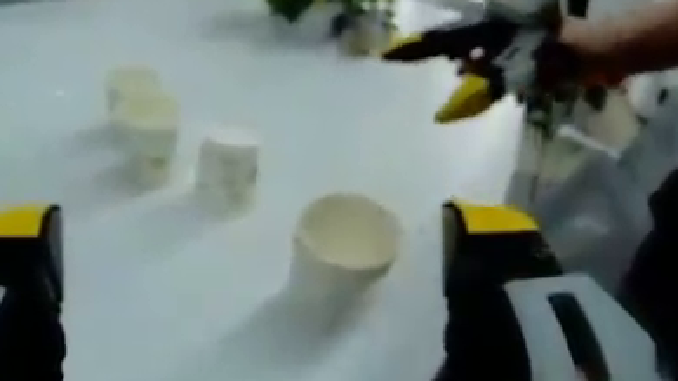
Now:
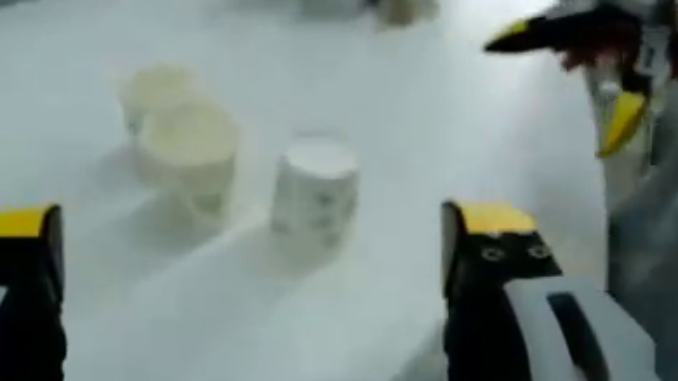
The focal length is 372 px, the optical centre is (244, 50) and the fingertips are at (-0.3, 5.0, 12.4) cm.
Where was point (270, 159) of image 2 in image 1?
[201, 138]
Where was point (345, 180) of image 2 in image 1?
[246, 151]
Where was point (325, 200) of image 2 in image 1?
[231, 165]
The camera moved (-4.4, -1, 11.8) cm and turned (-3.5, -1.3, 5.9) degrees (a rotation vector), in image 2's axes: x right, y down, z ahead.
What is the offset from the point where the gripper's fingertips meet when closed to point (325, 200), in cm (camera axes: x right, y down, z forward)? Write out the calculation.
In image 1: (231, 165)
Lens distortion: too large to triangulate
Depth by eye ≈ 21.4 cm
Right of the camera ≈ 5.1 cm
Down from the camera ≈ 9.3 cm
From the fingertips = (right, down, depth) − fingertips = (5.1, 9.3, 21.4) − (-0.3, 5.0, 12.4) = (5.4, 4.3, 9.0) cm
Would closing now pinch that exact spot? no
